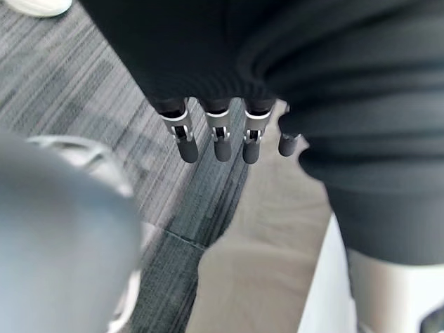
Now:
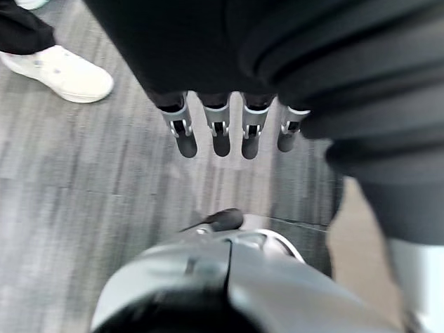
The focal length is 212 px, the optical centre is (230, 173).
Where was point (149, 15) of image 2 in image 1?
on the gripper
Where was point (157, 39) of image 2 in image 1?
on the gripper
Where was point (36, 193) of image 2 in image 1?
out of view
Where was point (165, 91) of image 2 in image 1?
on the gripper
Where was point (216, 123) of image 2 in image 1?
on the gripper
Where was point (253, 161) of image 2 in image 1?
[166, 165]
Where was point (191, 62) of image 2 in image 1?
on the gripper
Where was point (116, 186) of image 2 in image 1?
out of view
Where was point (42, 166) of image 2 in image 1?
out of view
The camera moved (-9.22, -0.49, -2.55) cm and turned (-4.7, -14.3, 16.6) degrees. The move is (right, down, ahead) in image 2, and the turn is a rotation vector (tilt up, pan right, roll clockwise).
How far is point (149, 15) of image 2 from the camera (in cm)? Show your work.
Same point in image 1: it moves with the camera, so can't triangulate
Depth by eye ~ 5.6 cm
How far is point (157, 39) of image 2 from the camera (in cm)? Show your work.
Same point in image 1: it moves with the camera, so can't triangulate
Depth by eye ~ 6.2 cm
